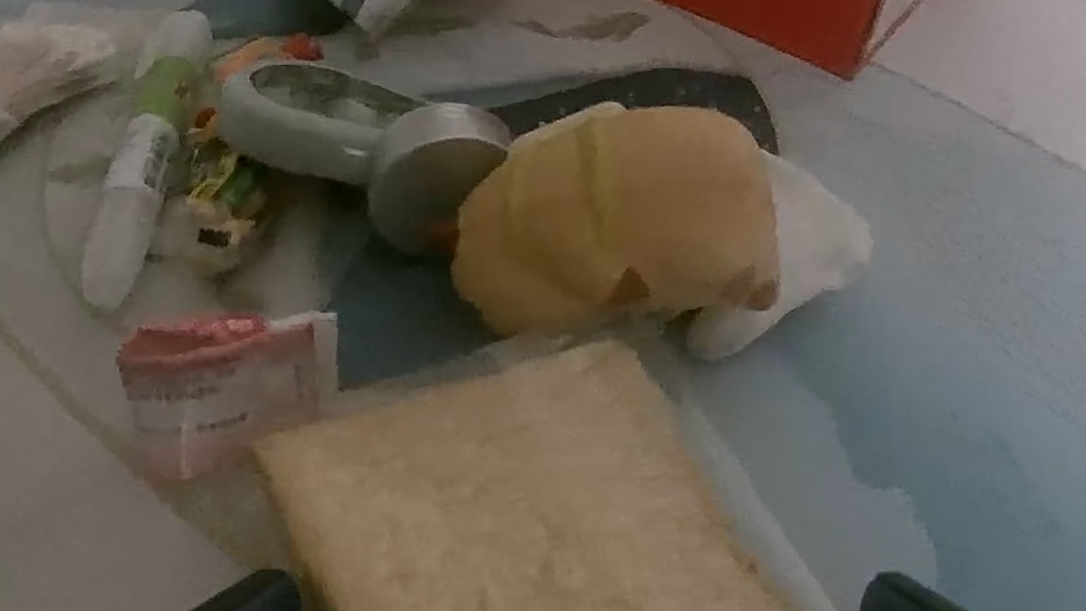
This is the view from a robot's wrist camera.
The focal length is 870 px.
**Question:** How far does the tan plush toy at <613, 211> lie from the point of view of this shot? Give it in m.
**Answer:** 0.167 meters

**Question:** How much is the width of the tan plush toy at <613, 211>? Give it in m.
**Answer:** 0.043 meters

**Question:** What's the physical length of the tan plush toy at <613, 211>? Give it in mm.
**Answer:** 67 millimeters

